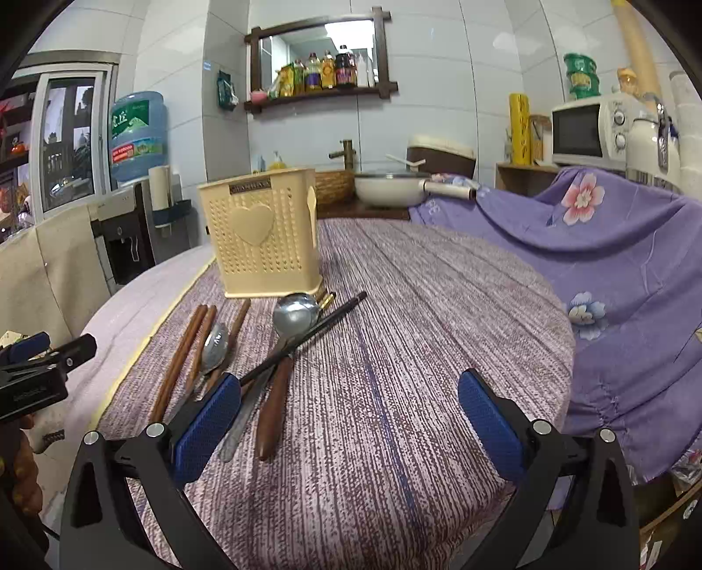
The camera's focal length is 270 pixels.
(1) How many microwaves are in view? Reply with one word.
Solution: One
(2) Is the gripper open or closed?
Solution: The gripper is open.
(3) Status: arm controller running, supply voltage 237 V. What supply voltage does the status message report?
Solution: The reported supply voltage is 237 V.
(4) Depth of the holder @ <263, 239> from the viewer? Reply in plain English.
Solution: In this image, the depth of the holder @ <263, 239> is roughly 300 millimetres.
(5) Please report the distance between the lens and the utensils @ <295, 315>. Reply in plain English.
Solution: In this image, the depth of the utensils @ <295, 315> is roughly 246 millimetres.
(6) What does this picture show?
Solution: A gripper with blue pads is in front of a cloth-covered table holding spoons, chopsticks and a cream plastic basket, with kitchen items in the background.
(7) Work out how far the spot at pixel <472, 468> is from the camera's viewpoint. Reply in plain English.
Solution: The distance from the camera to the spot at pixel <472, 468> is 117 millimetres.
